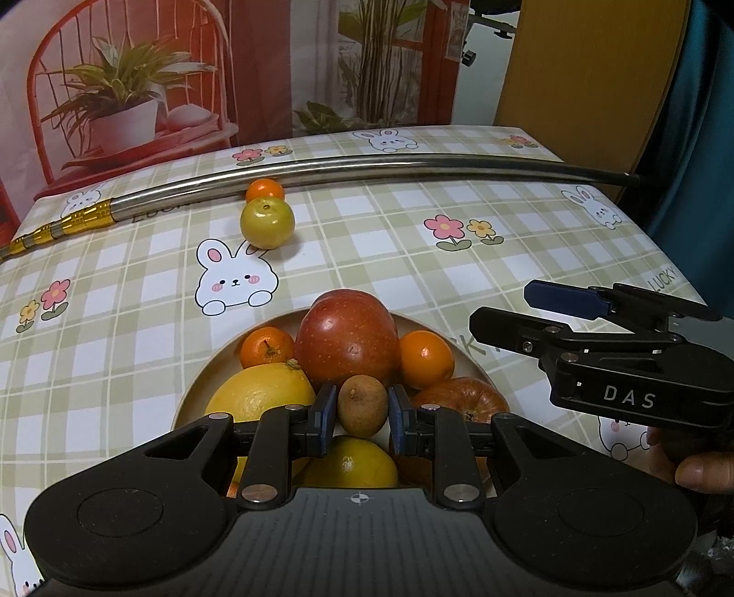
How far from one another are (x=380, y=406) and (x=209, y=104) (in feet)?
2.130

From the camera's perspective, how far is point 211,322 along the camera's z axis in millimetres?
242

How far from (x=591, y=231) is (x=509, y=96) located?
0.389 m

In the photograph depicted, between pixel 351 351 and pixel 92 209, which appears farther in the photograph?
pixel 92 209

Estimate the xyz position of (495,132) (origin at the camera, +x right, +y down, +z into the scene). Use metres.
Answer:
(0.249, -0.324, 0.536)

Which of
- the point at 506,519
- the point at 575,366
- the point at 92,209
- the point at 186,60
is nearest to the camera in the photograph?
the point at 506,519

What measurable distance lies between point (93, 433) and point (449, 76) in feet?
2.868

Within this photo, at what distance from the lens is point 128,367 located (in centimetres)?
21.0

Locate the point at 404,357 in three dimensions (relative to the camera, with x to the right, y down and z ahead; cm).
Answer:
(2.5, 2.7, 18.9)

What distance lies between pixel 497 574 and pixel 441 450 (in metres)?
0.040

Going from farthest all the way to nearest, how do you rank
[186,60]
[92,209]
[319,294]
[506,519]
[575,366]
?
[186,60]
[92,209]
[319,294]
[575,366]
[506,519]

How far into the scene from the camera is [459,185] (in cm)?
38.7

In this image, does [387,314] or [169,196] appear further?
[169,196]

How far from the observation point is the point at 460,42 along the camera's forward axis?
0.579 metres

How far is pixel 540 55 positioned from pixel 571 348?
25.28 inches

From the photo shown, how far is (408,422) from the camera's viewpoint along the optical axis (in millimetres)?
102

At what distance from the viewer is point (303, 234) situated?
311mm

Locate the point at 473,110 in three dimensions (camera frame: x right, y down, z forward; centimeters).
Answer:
(37.6, -65.9, 95.7)

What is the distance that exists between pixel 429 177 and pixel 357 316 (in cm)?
28.8

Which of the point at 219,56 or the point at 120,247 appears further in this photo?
the point at 219,56

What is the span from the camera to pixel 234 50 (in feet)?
1.493

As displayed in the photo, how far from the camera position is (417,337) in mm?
192

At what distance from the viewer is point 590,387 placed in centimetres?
10.4
